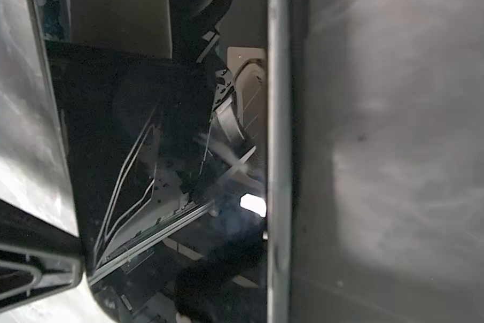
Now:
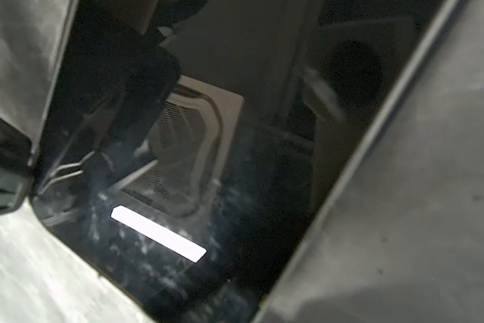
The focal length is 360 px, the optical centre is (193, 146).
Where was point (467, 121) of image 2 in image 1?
[325, 63]
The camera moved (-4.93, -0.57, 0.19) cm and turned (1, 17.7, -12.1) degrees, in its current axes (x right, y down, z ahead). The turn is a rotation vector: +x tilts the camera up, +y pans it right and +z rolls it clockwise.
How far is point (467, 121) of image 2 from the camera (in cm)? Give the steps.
Match in image 1: (325, 63)
Lens distortion: small, but non-square pixels can throw off triangulation
Depth ≈ 7.2 cm
